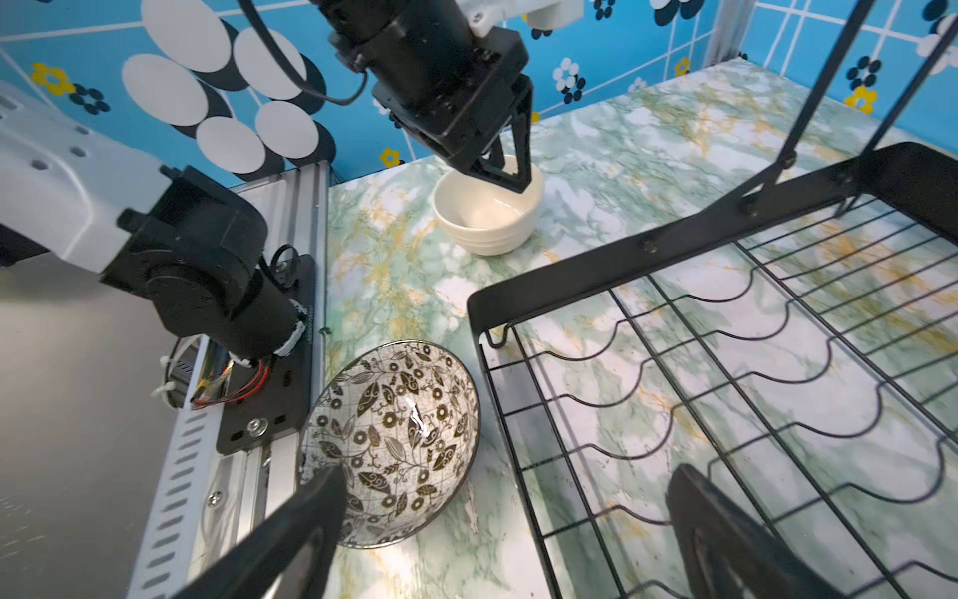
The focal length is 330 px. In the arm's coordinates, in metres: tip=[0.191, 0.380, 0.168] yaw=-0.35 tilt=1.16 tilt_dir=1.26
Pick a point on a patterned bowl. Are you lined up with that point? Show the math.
Patterned bowl: pixel (394, 419)
Spot straight below the gripper: (519, 545)
Offset right in the image ~ -0.096 m
Offset up in the image ~ 0.076 m
Image right, in the arm's axes = (cos(yaw), sin(yaw)) = (cos(-0.35), sin(-0.35)) = (0.939, -0.343)
Image up, in the arm's axes = (-sin(yaw), cos(yaw)) = (0.343, 0.939)
Move = offset right * image right + offset up * image up = -0.096 * (0.939, -0.343) + 0.076 * (0.343, 0.939) = (-0.064, 0.104) m
Target = tip + move = (0.191, 0.380) + (-0.064, 0.104) = (0.127, 0.484) m
Distance to move = sqrt((-0.064)**2 + 0.104**2) = 0.122 m
Lined up (within 0.02 m)? 0.122 >= 0.02, so no
